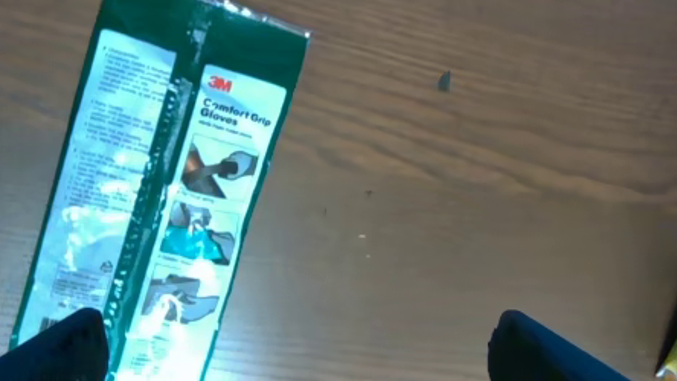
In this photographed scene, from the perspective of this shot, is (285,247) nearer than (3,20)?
No

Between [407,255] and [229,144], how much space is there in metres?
0.176

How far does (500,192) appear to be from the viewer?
1.429 ft

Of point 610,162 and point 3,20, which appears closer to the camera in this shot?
point 3,20

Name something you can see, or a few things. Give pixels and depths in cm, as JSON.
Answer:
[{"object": "green pack", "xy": [170, 192], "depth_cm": 32.9}]

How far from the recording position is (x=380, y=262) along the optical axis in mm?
411

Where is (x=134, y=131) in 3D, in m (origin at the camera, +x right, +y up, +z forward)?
(-0.134, 0.039, 0.315)

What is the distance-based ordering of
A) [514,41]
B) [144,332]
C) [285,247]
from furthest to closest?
[514,41], [285,247], [144,332]

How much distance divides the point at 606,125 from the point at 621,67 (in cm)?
5.2

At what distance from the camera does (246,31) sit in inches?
13.15

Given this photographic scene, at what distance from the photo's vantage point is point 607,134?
18.14 inches

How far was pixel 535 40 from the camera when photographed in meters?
0.416

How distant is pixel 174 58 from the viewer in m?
0.317

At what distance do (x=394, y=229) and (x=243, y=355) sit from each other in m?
0.155

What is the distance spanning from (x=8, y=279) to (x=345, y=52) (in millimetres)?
285

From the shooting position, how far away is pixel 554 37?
42.1 cm

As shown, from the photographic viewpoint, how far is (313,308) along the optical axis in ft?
1.313

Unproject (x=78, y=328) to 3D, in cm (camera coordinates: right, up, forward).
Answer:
(-4.6, -2.5, 8.6)
